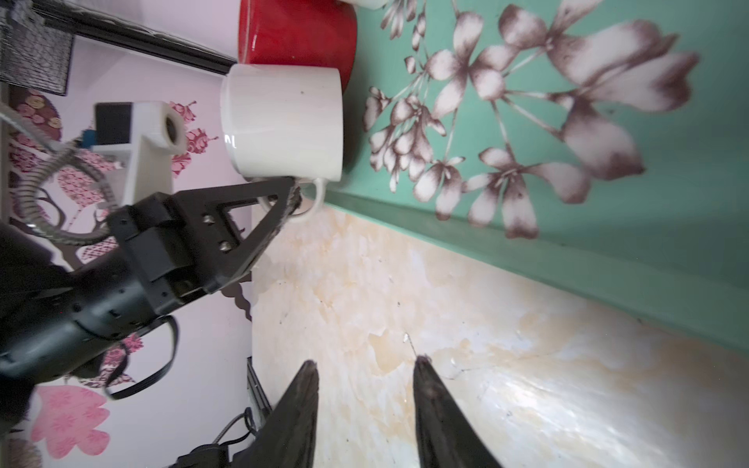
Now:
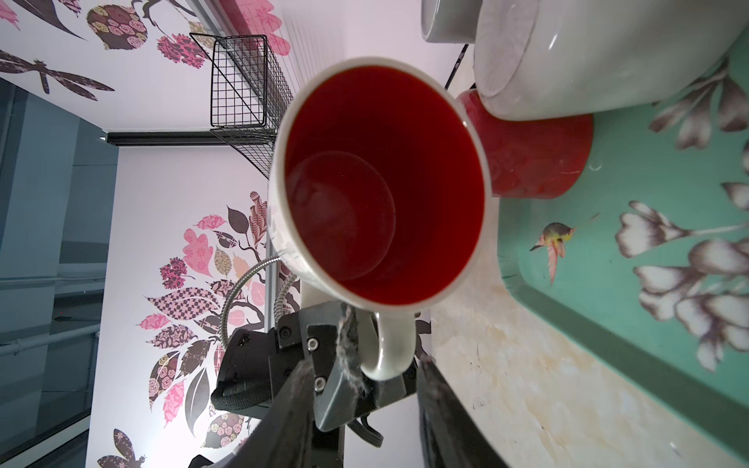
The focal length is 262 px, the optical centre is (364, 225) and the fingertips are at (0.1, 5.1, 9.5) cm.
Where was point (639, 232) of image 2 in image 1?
[372, 109]
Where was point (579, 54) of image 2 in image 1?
out of view
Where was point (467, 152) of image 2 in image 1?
out of view
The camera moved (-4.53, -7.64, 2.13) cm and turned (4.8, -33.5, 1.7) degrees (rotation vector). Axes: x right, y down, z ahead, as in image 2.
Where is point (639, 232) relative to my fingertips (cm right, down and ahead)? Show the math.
In image 1: (372, 109)
Lens distortion: small, but non-square pixels can throw off triangulation
Depth ≈ 15.9 cm
Right of the camera = (x - centre x) · depth / focal length = (639 - 364) · 15.9 / 262 = 16.7 cm
Down from the camera = (y - centre y) · depth / focal length = (232 - 225) · 15.9 / 262 = 0.4 cm
From the fingertips = (right, down, depth) - fingertips = (16.7, 0.4, 15.9) - (0.1, 5.1, 9.5) = (16.6, -4.7, 6.4) cm
Is that point where the fingertips would close? no
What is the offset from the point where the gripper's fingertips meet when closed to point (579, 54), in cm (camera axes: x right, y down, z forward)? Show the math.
In image 1: out of view, so can't triangulate
Depth ≈ 10.3 cm
Right of the camera ≈ 8.5 cm
Down from the camera ≈ -6.3 cm
From the fingertips = (right, down, depth) - fingertips = (8.5, -6.3, 10.3) - (0.1, 5.1, 9.5) = (8.4, -11.4, 0.8) cm
Is that point where the fingertips would close? no
